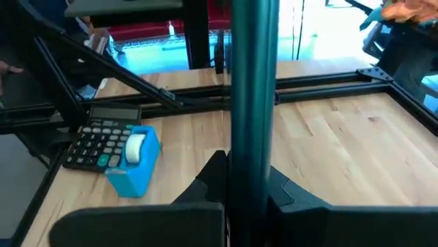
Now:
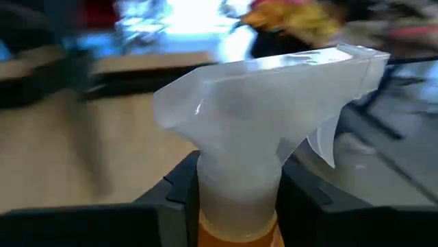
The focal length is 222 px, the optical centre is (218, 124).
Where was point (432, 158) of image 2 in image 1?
out of view
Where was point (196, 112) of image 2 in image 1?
out of view
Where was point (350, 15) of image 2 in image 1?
out of view
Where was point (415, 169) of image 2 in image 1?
out of view
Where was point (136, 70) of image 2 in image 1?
[298, 79]
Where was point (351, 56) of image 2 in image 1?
out of view
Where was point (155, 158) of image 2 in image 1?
[342, 166]
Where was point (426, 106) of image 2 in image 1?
out of view
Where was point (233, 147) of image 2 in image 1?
out of view
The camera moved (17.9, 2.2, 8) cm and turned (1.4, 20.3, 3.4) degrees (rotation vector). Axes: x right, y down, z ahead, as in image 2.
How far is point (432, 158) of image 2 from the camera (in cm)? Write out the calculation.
Same point in image 1: out of view, so can't triangulate
Estimated depth ≈ 185.9 cm
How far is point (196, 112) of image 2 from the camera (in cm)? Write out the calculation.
Same point in image 1: out of view, so can't triangulate
Estimated depth ≈ 7.1 cm
